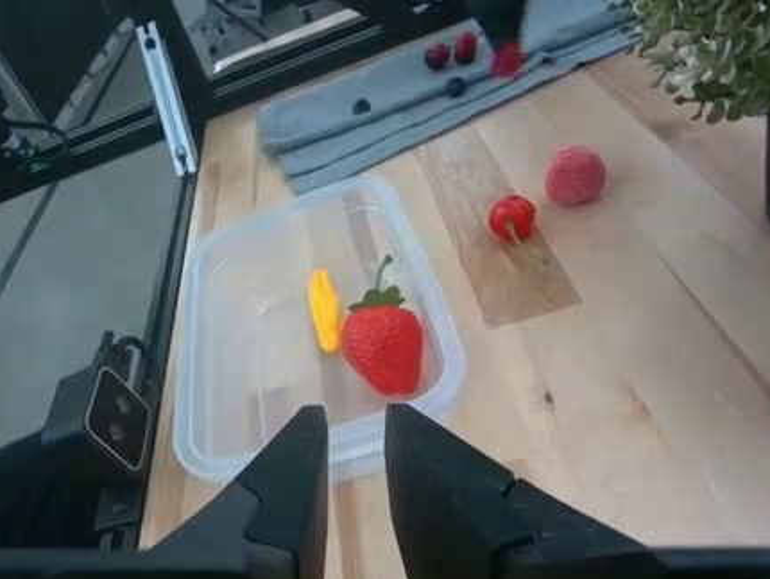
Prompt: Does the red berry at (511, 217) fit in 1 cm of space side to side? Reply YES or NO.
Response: NO

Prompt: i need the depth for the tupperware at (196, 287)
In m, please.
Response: Approx. 0.312 m

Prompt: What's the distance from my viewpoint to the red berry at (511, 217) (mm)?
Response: Approx. 319 mm

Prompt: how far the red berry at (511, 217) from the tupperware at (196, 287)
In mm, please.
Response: Approx. 176 mm

